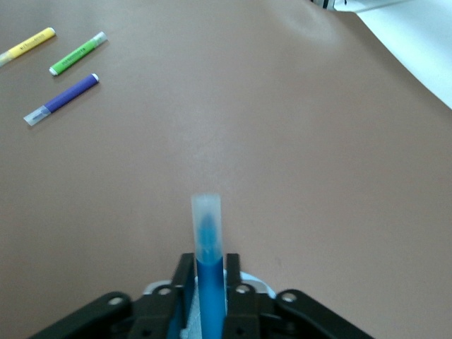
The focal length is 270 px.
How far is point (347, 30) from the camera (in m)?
0.500
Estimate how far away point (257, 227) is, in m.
0.304
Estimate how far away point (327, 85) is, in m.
0.421
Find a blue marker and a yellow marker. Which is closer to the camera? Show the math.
Blue marker: at (83, 85), depth ≈ 45.4 cm
Yellow marker: at (15, 52), depth ≈ 52.5 cm
Depths: 45.4 < 52.5
Closer to the camera: blue marker
